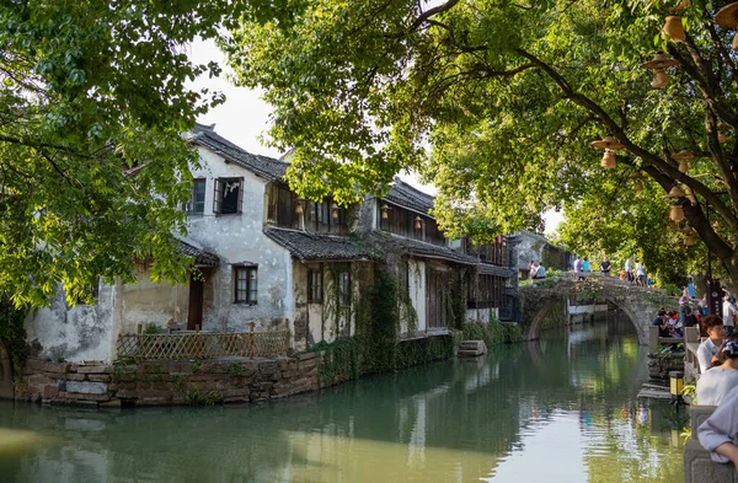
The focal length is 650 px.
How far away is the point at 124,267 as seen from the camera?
9195 mm

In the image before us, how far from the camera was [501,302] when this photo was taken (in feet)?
132

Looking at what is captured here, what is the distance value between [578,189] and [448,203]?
16.5 ft

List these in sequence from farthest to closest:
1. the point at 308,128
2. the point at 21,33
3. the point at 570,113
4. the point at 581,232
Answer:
the point at 581,232 → the point at 570,113 → the point at 308,128 → the point at 21,33

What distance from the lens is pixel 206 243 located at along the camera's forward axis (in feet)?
69.2

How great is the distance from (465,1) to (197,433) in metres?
10.3

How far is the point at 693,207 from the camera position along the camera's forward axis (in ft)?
36.8

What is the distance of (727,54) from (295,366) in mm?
13427

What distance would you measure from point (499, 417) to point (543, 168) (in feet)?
21.5

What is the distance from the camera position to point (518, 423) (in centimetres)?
1584

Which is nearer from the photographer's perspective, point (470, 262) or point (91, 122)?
point (91, 122)

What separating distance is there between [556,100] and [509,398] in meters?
10.6

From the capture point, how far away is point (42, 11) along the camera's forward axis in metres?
5.96

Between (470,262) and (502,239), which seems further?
(502,239)

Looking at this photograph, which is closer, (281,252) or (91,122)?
(91,122)

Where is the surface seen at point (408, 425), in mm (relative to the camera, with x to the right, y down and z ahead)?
(953, 4399, 15531)

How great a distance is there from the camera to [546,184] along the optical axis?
14938 millimetres

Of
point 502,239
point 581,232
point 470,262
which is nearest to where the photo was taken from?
point 581,232

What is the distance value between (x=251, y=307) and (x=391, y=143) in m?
10.3

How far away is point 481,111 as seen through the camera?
12.5 metres

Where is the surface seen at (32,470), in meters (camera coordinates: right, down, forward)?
(-5.83, 3.96, 11.28)

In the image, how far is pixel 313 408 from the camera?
17.1m

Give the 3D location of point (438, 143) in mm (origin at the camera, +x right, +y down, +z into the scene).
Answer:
(1394, -1973, 13062)
